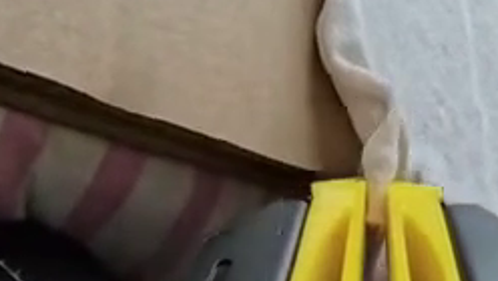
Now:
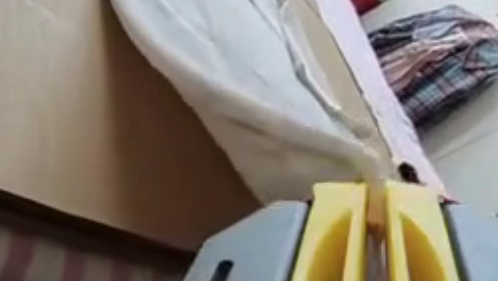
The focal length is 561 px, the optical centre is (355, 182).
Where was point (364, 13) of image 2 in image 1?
out of view
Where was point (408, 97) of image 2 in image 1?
out of view
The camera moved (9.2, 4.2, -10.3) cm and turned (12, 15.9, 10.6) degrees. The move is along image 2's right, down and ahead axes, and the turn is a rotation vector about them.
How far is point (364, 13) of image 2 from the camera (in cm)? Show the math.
In image 1: out of view, so can't triangulate
Depth by eye ≈ 474.7 cm
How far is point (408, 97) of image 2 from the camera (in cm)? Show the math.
In image 1: out of view, so can't triangulate
Depth by eye ≈ 401.9 cm
